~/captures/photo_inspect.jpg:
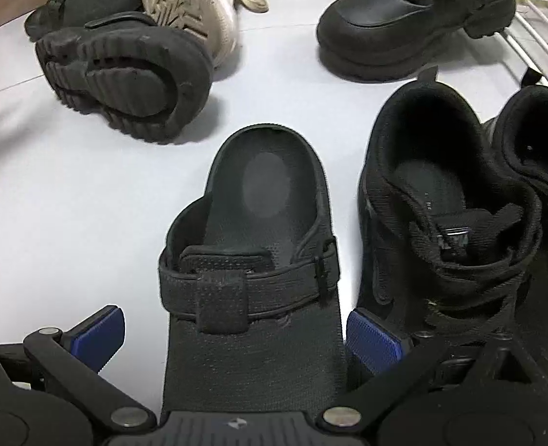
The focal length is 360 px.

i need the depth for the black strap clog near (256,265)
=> ~7.4 in.
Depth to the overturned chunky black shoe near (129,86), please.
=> ~11.5 in.
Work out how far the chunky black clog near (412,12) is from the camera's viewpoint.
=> ~11.7 in.
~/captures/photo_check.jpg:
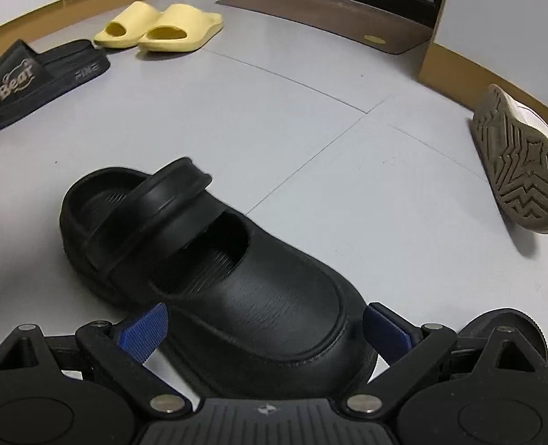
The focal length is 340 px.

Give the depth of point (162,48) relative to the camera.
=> ~20.6 in.
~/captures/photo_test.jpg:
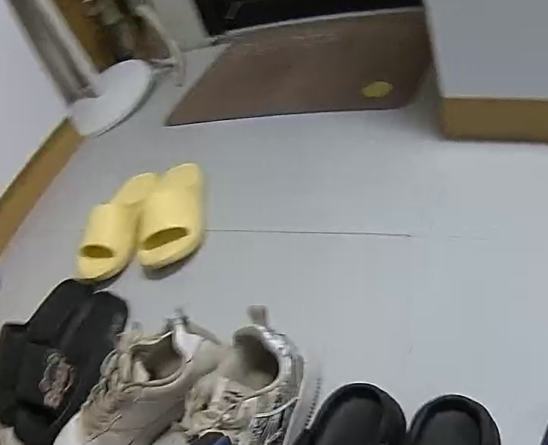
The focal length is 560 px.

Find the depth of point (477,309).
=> ~25.3 in.
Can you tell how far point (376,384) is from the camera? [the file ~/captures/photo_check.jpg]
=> ~2.5 in.
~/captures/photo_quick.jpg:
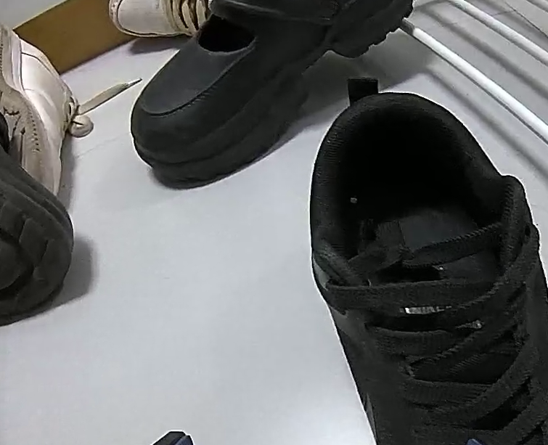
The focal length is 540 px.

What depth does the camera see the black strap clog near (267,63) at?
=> ~15.0 in.
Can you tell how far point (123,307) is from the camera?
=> ~14.2 in.
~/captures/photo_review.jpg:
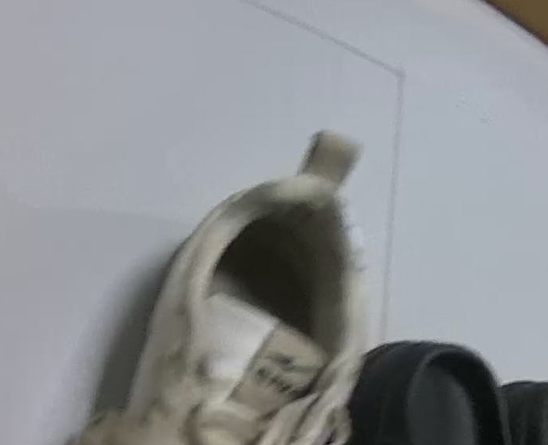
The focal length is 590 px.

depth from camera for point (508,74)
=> ~22.9 in.
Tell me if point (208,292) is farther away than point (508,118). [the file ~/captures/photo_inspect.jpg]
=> Nope.
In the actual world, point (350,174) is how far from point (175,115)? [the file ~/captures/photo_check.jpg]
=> ~9.7 in.
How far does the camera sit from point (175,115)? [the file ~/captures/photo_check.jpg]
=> ~17.0 in.
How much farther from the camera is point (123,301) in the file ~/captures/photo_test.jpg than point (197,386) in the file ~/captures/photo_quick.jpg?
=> 22.0 in.
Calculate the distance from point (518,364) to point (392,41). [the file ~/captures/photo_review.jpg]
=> ~12.0 in.
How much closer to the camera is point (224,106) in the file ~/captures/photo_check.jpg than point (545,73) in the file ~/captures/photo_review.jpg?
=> 6.7 in.
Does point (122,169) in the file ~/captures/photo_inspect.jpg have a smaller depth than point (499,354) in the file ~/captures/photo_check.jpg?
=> Nope.
